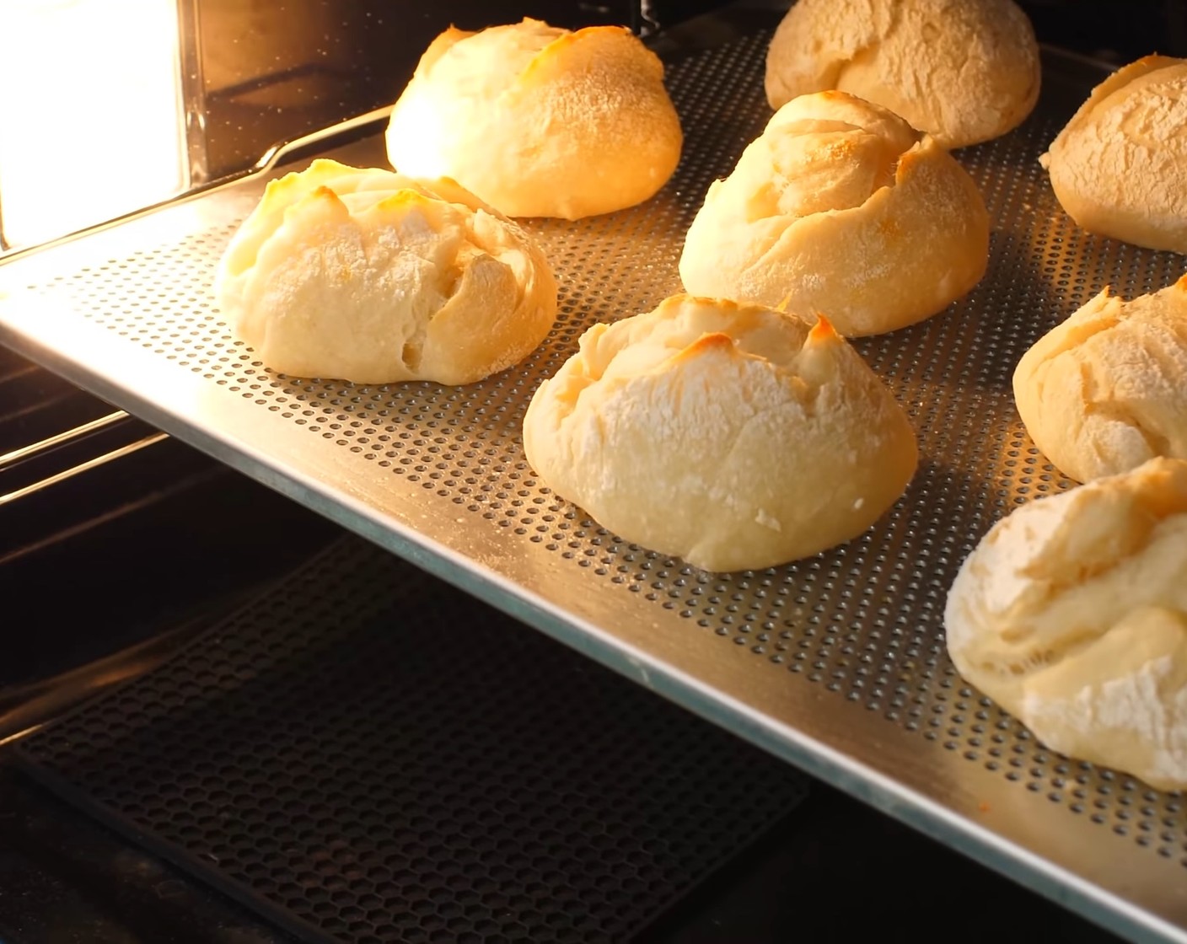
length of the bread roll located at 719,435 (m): 0.095
